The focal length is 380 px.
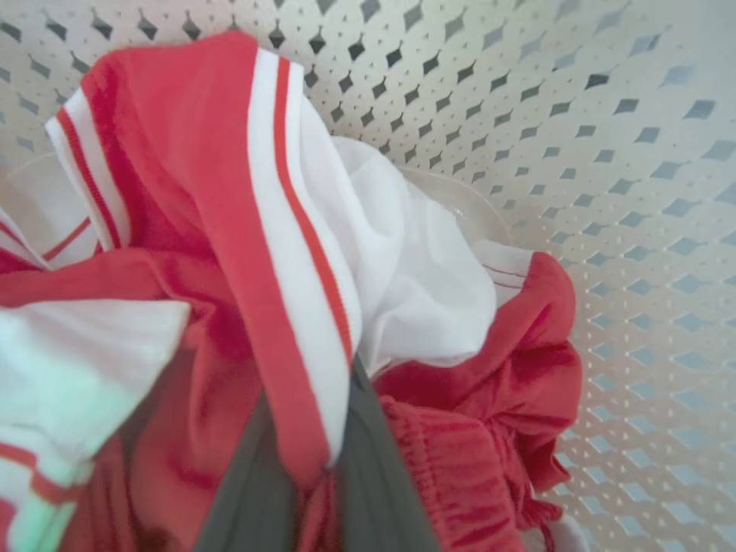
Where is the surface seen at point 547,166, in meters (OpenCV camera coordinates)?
(0.061, -0.037, 0.135)

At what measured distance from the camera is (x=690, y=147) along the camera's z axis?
0.10 metres

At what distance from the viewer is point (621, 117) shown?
0.11 m

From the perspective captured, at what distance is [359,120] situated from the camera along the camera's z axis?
0.13 meters

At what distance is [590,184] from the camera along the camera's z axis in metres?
0.13

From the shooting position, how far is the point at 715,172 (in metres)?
0.10

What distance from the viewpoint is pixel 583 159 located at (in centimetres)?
12.5

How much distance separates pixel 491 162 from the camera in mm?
145

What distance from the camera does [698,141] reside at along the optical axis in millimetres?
101

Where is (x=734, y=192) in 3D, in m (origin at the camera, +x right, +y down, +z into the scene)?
(0.095, -0.022, 0.104)

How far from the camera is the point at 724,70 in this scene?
3.39 inches
